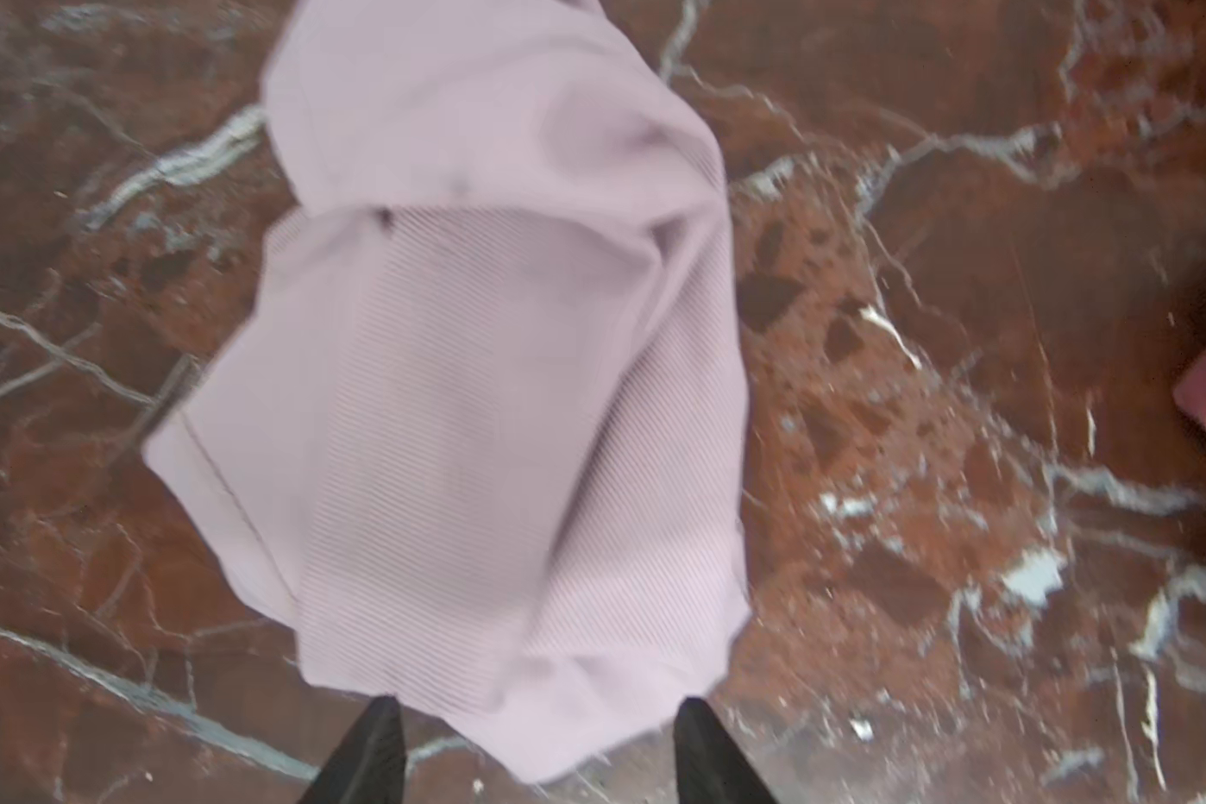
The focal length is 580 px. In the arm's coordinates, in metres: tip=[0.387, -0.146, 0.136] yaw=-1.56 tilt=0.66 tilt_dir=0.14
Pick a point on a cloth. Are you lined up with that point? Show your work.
Cloth: at (491, 337)
Spot straight below the gripper: (566, 642)
Gap right in the image ≈ -0.020 m
Gap up in the image ≈ 0.081 m
Image right, in the arm's axes = (cos(yaw), sin(yaw)) = (cos(-1.56), sin(-1.56)) = (0.011, -1.000)
Image up, in the arm's axes = (-sin(yaw), cos(yaw)) = (1.000, 0.011)
Move = gap right · image right + gap up · image up = -0.020 · (0.011, -1.000) + 0.081 · (1.000, 0.011) = (0.081, 0.021) m
Target = tip + move = (0.387, -0.146) + (0.081, 0.021) = (0.468, -0.125) m
Distance to move = √(0.081² + 0.021²) = 0.084 m
Lined up (within 0.02 m)? 0.084 ≥ 0.02, so no
